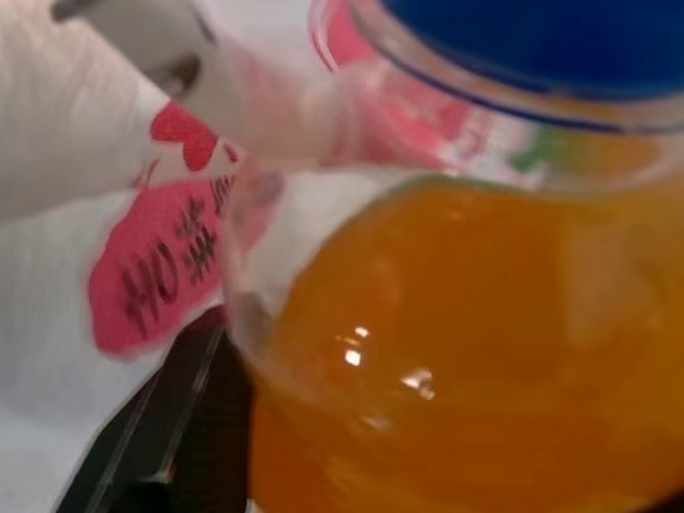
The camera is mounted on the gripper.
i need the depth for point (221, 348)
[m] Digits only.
0.073
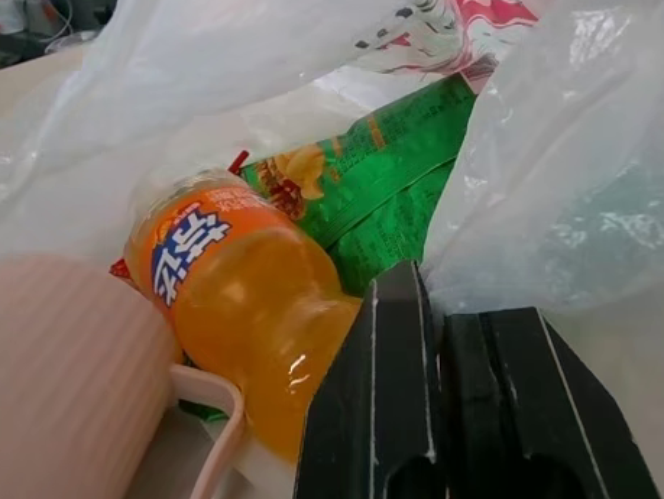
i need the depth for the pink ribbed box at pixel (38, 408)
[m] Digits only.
0.154
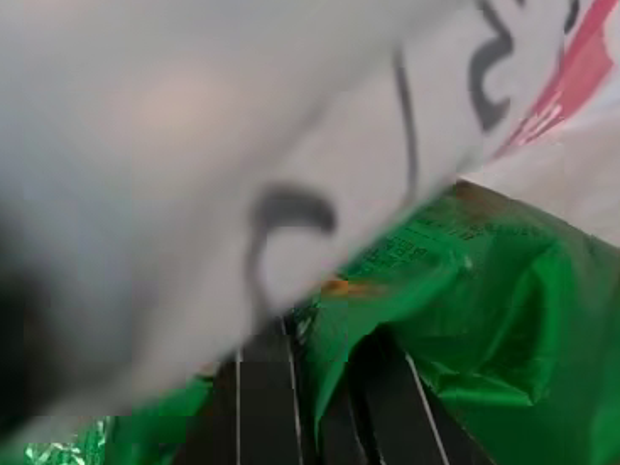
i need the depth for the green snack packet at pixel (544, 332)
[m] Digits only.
0.107
